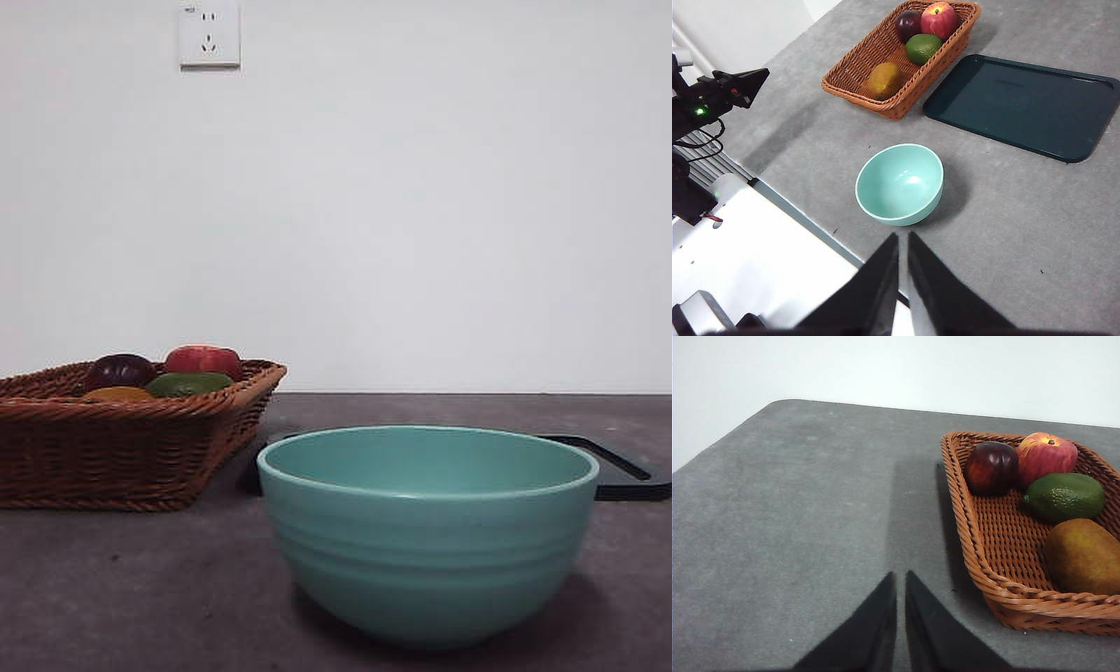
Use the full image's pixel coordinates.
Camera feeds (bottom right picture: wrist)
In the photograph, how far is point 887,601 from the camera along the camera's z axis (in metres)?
0.096

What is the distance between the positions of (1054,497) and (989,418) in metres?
0.421

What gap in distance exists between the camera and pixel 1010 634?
240 millimetres

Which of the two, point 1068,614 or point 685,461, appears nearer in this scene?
point 1068,614

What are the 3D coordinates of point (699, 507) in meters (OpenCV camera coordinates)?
(-0.216, 0.004, 0.342)

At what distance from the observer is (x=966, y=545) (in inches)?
9.17

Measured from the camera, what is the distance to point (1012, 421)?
0.699 m

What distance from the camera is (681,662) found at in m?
0.202

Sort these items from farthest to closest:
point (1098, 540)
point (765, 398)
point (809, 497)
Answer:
point (765, 398), point (809, 497), point (1098, 540)

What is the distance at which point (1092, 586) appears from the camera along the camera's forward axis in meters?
0.239

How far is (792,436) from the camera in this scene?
1.735 ft

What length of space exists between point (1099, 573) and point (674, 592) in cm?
32.4

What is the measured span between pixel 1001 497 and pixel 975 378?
1.247 feet

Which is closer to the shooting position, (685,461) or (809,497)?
(809,497)

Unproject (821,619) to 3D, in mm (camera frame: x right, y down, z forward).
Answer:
(-60, 86, 238)

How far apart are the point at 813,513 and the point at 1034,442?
26.9cm

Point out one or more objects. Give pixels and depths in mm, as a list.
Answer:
- wicker basket (980,545): 230 mm

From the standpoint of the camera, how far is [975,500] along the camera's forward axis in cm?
38.3
